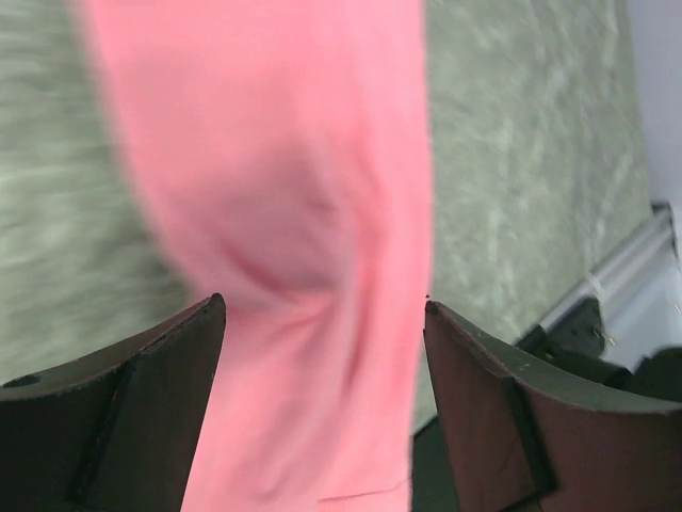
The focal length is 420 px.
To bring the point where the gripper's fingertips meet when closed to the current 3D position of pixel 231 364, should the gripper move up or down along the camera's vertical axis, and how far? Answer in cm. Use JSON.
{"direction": "down", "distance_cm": 4.1}

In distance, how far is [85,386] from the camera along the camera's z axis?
2.84 inches

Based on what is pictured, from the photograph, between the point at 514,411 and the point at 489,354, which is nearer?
the point at 514,411

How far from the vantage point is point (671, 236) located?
20.13 inches

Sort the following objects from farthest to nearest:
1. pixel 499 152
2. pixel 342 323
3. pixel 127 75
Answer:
1. pixel 499 152
2. pixel 342 323
3. pixel 127 75

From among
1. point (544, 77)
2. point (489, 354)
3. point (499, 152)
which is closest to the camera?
point (489, 354)

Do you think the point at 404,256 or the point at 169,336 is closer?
the point at 169,336

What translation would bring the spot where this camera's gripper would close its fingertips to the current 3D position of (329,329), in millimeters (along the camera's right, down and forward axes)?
(0, 26, 108)

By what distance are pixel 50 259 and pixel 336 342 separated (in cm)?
15.7

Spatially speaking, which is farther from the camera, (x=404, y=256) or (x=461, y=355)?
(x=404, y=256)

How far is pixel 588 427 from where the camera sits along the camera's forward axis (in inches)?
2.01

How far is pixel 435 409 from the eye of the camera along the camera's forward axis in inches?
12.68

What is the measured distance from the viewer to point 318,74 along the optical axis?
9.45 inches

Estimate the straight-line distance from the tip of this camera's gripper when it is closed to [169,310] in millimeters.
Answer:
104

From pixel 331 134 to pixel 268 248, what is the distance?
0.078 meters

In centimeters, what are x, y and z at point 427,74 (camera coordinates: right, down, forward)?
(6.1, -12.7, 28.6)

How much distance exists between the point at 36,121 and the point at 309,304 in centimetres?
16.0

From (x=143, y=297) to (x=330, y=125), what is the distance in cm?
14.1

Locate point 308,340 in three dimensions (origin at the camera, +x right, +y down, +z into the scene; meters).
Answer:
(-0.019, 0.049, 0.252)

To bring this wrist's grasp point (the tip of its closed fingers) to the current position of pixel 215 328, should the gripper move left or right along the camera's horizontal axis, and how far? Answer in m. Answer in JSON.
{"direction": "left", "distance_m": 0.036}

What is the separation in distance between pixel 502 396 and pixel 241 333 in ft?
0.579

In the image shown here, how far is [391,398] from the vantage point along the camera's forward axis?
11.74 inches

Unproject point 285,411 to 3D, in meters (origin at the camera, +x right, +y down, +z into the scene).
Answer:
(-0.032, 0.090, 0.247)

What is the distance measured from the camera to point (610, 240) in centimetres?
43.9

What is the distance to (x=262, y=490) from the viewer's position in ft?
0.817

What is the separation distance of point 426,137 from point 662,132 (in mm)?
347

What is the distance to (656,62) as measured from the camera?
0.433 meters
